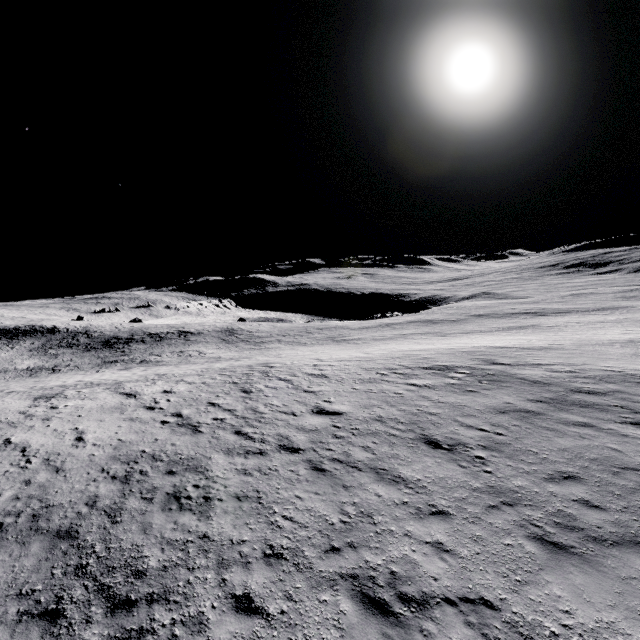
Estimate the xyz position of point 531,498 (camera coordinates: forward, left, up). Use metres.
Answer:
(8.18, -5.41, -4.56)

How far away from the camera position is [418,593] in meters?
6.01

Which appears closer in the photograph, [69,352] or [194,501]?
[194,501]

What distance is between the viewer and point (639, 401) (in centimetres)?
1304

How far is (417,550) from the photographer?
6.90 metres

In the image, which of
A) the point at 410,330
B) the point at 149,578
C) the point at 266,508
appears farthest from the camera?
the point at 410,330

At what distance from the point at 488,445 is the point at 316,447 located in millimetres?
5753

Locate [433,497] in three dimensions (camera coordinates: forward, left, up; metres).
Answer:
(8.44, -2.99, -4.68)

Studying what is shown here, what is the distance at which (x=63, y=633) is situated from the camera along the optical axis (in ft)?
18.6

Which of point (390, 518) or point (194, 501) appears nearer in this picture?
point (390, 518)

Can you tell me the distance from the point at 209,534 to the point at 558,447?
1070 centimetres

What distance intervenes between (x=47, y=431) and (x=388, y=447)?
45.7ft

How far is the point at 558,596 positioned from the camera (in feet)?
19.0

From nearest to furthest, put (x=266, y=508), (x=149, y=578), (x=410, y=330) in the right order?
(x=149, y=578) < (x=266, y=508) < (x=410, y=330)

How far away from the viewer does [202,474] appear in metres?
9.89

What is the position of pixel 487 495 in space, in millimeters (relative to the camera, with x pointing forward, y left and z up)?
(8398, -4396, -4606)

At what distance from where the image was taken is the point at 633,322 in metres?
37.0

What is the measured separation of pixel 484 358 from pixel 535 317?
38.4m

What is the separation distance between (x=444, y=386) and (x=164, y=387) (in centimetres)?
1594

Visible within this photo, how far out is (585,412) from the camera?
490 inches

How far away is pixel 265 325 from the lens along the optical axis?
71625 mm

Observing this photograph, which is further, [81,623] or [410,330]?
[410,330]

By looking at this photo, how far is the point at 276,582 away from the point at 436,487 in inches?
188
